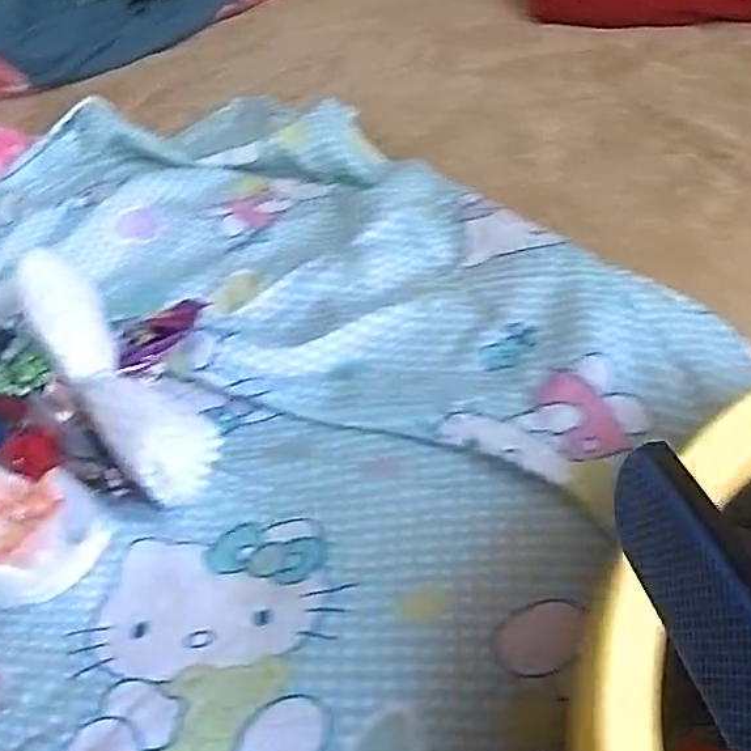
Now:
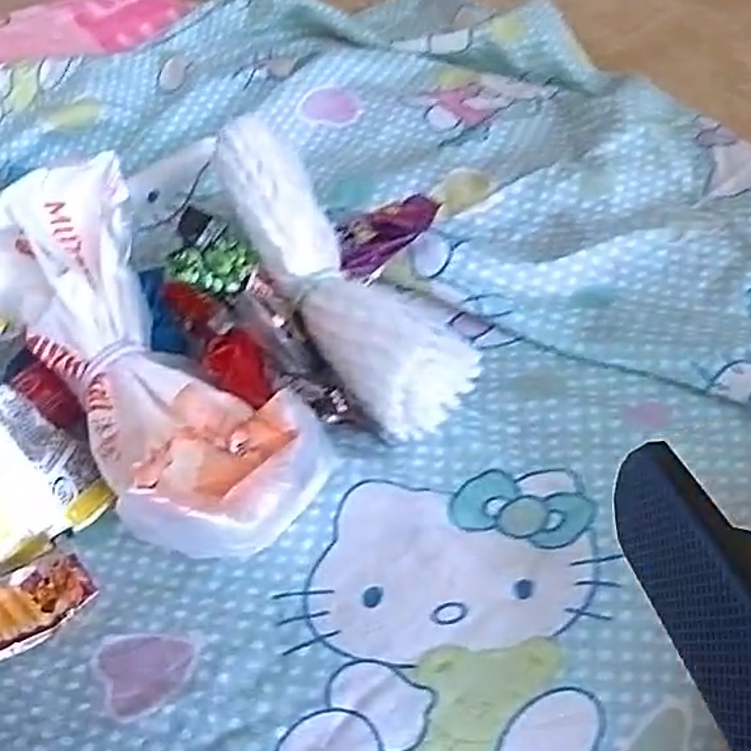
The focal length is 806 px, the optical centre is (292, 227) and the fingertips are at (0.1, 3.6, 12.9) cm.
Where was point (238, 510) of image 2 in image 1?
[25, 565]
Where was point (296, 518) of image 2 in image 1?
[85, 573]
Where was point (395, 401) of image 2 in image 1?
[147, 472]
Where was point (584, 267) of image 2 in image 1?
[337, 345]
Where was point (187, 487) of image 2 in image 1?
out of view
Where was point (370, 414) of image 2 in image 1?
[139, 485]
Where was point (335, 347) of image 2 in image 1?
[104, 433]
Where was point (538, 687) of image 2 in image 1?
[271, 695]
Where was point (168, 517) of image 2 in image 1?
out of view
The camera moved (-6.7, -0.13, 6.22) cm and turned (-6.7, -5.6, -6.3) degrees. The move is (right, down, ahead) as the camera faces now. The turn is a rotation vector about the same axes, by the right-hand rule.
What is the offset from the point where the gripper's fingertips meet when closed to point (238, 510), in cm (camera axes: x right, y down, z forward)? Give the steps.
In image 1: (25, 565)
Lens distortion: too large to triangulate
Estimated depth ≈ 21.5 cm
Right of the camera ≈ -1.5 cm
Down from the camera ≈ 7.9 cm
From the fingertips = (right, down, depth) - fingertips = (-1.5, 7.9, 21.5) - (0.1, 3.6, 12.9) = (-1.6, 4.3, 8.6) cm
If I closed now, would that point be between the fingertips? no
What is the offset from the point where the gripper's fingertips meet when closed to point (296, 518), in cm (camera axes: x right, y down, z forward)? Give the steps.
In image 1: (85, 573)
Lens distortion: too large to triangulate
Estimated depth ≈ 25.4 cm
Right of the camera ≈ 0.1 cm
Down from the camera ≈ 9.6 cm
From the fingertips = (right, down, depth) - fingertips = (0.1, 9.6, 25.4) - (0.1, 3.6, 12.9) = (0.0, 6.0, 12.5) cm
If I closed now, would that point be between the fingertips? no
